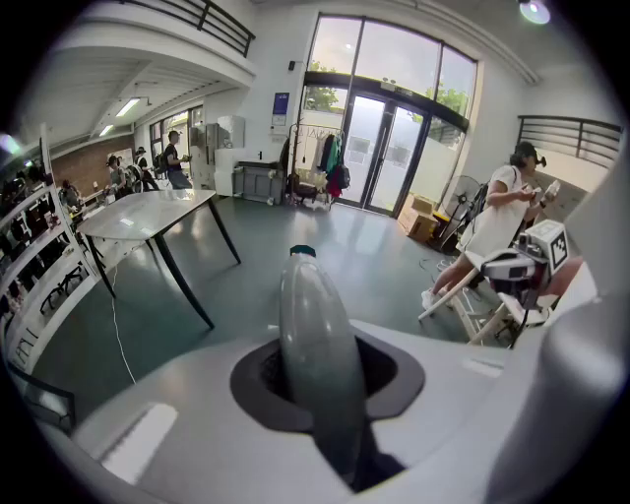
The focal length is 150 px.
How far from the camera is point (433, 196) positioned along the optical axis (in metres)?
2.712

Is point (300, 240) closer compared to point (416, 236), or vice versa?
point (300, 240)

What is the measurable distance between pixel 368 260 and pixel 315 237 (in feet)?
2.434

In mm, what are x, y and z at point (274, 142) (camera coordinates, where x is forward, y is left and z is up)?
(2533, 872, 2171)

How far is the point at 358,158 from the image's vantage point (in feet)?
8.916

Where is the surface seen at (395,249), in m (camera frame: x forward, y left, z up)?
(2.054, -1.144, 0.013)

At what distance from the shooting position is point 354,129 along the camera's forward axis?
2.404 metres

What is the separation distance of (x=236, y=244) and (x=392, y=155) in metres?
3.199

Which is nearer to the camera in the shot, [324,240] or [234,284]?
[234,284]

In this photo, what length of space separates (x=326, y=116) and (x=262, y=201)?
2.121m

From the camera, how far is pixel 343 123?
2.340 meters

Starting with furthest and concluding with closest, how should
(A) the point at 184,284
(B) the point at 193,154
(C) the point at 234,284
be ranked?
(B) the point at 193,154 > (C) the point at 234,284 > (A) the point at 184,284

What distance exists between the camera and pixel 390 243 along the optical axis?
7.142 feet

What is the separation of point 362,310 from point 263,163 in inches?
111.30

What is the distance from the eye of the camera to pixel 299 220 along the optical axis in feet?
7.678

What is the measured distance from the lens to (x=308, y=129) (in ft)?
7.836

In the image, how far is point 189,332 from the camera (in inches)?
29.47
